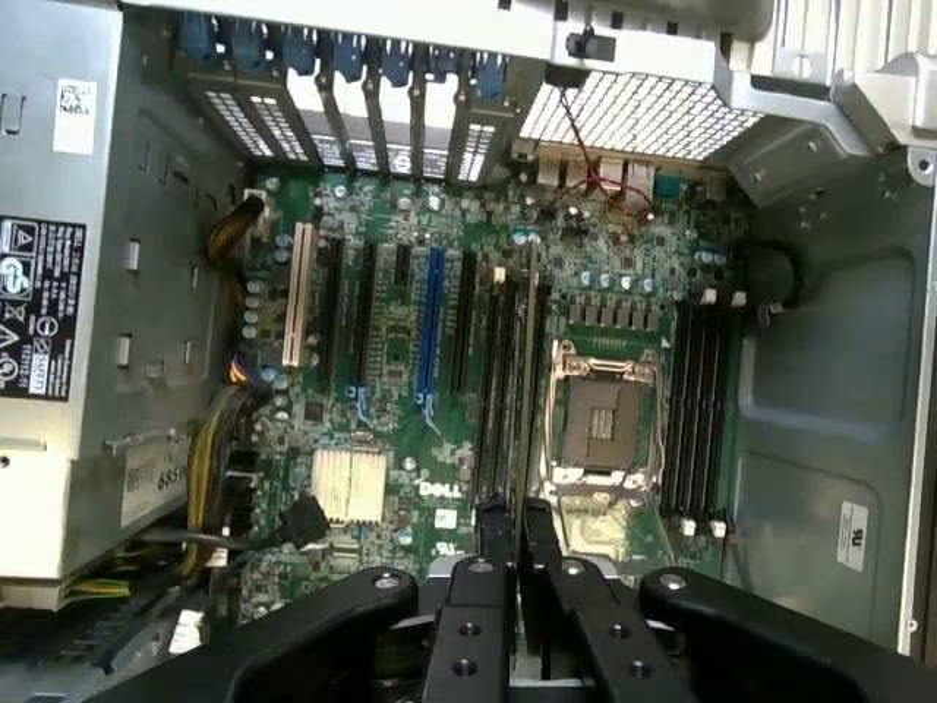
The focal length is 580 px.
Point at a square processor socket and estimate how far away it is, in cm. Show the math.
Position in the image: (603, 409)
Endpoints: (599, 469), (605, 381)
Apparent size = sqrt((605 - 599)^2 + (469 - 381)^2) = 88 px
Actual size: about 5.7 cm
Distance = focal length * actual size / apparent size = 580 * 5.7 / 88 = 37.6 cm
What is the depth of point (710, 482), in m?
0.377
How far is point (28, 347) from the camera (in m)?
0.204
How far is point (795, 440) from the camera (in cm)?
32.4
